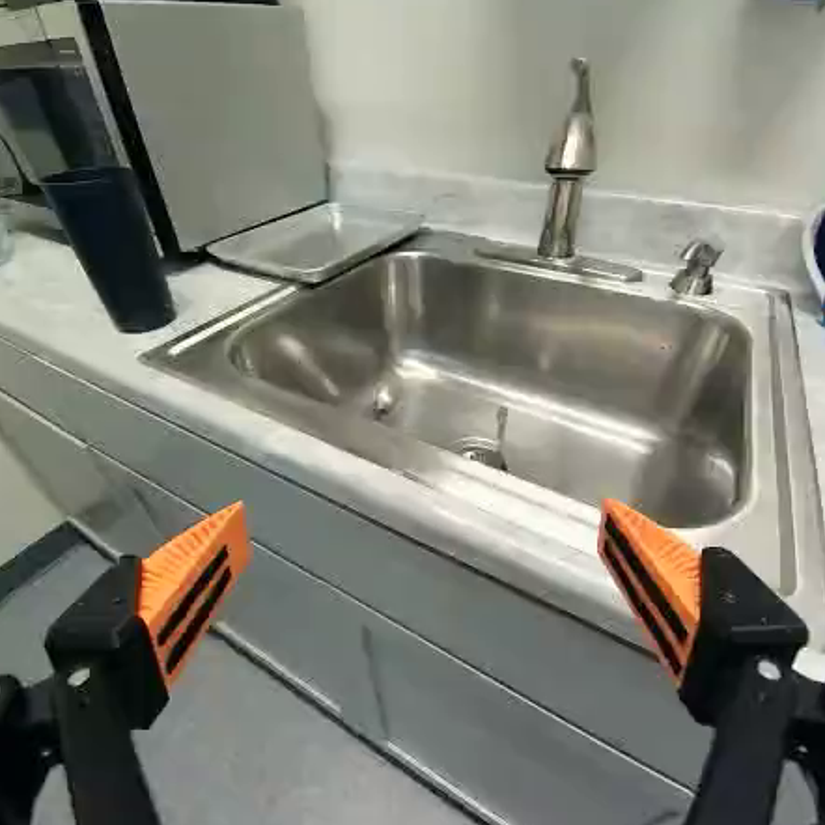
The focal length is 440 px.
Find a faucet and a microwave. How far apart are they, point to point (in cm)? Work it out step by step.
Faucet: pixel (699, 254), depth ≈ 55.4 cm
Microwave: pixel (185, 94), depth ≈ 58.0 cm
Gap across the image ≈ 70.0 cm
Depth gap = 58.0 - 55.4 = 2.6 cm
Straight-line distance = sqrt(gap across the image^2 + depth gap^2) = sqrt(70.0^2 + 2.6^2) = 70.0 cm
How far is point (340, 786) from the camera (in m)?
0.816
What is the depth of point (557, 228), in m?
0.629
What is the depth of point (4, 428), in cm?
95.1
